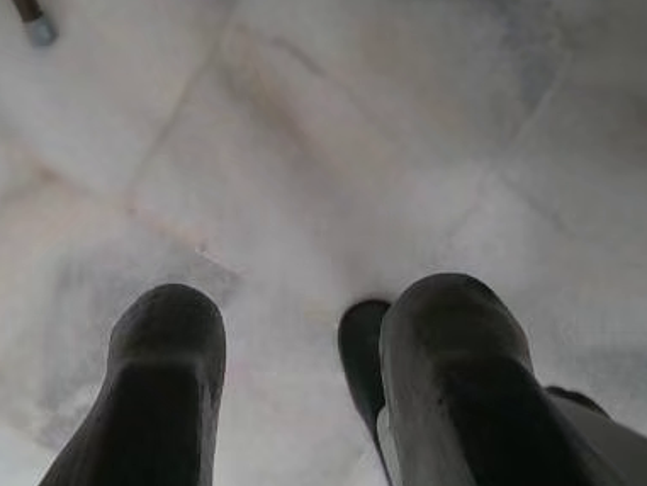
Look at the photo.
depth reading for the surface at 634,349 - 58 centimeters
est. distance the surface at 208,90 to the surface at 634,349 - 41 centimeters
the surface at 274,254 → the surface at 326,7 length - 21 centimeters
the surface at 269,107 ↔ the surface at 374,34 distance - 10 centimeters
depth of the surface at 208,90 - 59 centimeters
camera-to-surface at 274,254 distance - 59 centimeters
